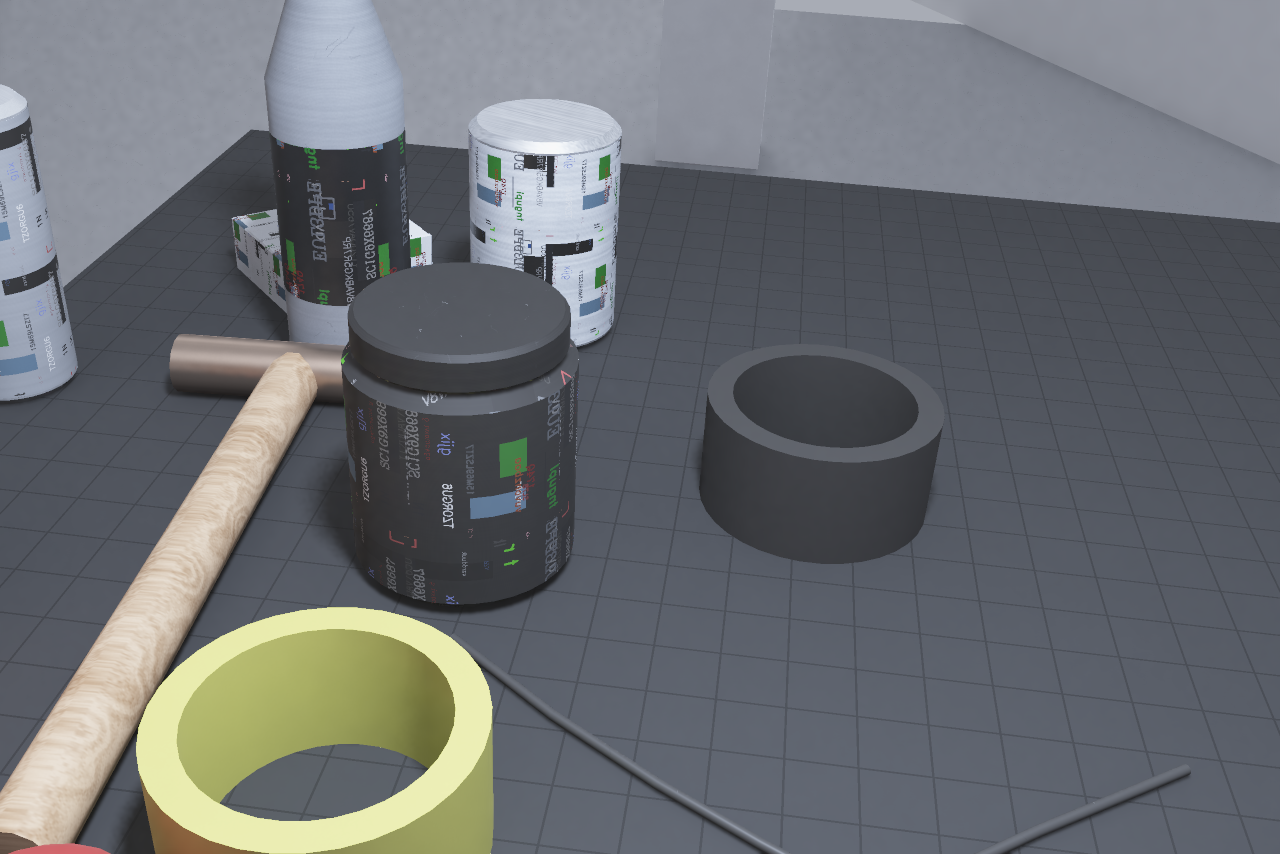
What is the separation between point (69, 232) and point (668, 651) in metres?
2.66

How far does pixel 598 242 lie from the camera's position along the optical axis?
25.21 inches

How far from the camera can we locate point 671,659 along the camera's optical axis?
18.47 inches

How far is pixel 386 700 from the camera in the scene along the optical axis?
414 millimetres

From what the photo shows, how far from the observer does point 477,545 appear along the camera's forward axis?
468 millimetres

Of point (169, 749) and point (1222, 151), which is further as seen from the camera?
point (1222, 151)

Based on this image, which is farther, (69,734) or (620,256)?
(620,256)

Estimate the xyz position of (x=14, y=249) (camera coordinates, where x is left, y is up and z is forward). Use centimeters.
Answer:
(26.7, 7.6, 56.1)

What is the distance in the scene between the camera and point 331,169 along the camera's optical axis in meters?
0.57

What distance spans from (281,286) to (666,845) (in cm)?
39.6

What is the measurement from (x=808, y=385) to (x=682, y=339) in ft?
0.39

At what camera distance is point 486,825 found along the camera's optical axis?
1.243 feet

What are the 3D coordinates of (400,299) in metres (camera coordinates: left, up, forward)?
(0.085, 0.045, 0.466)

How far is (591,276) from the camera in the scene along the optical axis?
647mm

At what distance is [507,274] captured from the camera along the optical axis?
0.49 m

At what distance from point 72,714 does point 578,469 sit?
0.780ft

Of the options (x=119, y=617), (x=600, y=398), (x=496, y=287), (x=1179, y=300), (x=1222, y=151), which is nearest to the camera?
(x=119, y=617)
